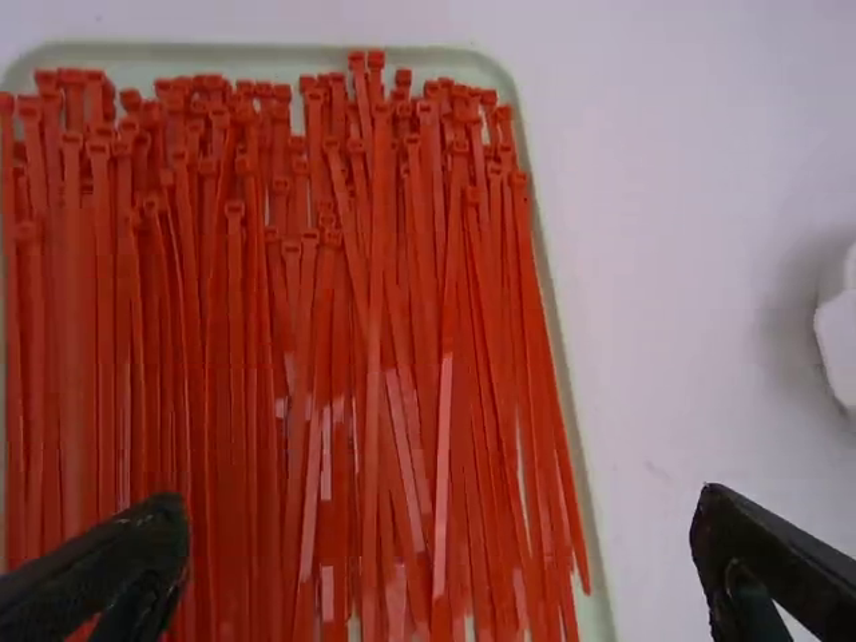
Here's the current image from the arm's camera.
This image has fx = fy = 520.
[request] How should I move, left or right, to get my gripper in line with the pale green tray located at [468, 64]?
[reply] right
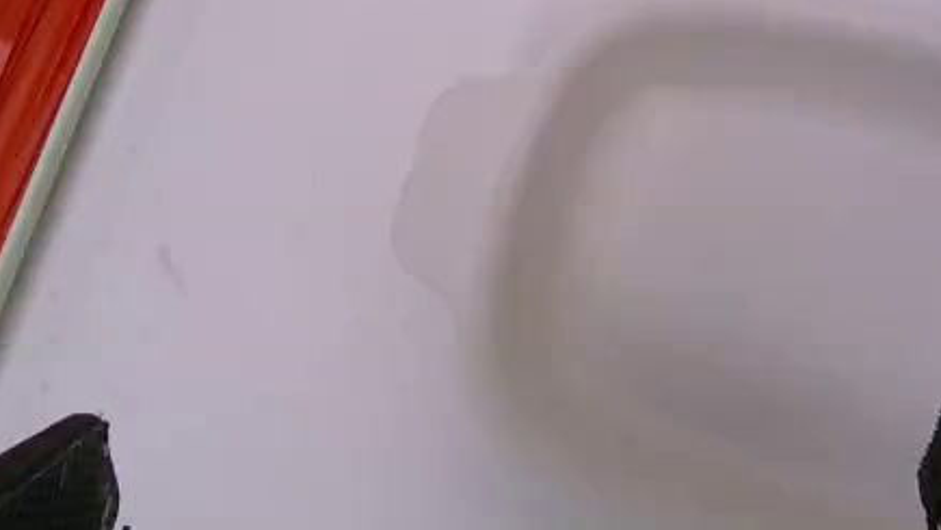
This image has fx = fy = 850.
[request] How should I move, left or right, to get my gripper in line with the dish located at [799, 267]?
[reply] right
